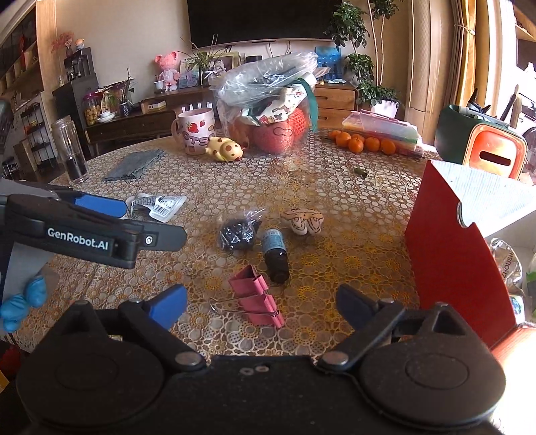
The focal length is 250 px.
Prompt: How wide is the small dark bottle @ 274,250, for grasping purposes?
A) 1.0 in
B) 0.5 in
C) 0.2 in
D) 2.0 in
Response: A

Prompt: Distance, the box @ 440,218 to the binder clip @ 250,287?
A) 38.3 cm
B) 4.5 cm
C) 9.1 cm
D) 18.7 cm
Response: D

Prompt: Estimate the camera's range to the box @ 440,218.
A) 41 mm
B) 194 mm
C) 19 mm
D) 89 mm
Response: B

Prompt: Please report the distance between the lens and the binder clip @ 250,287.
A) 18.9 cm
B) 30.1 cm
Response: A

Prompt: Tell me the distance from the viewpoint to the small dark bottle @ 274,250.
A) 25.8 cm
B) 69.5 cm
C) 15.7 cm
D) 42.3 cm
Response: A

